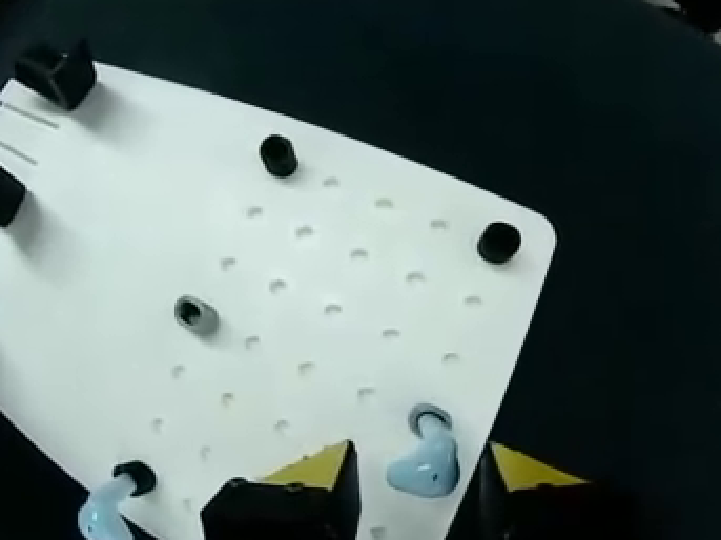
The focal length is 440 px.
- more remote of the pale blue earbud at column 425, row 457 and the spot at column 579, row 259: The spot at column 579, row 259
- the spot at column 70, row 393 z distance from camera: 13.7 cm
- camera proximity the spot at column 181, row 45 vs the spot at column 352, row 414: The spot at column 352, row 414
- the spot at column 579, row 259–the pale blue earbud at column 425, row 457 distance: 9.5 cm
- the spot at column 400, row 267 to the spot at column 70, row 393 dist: 13.2 cm
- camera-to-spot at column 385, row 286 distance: 14.2 cm
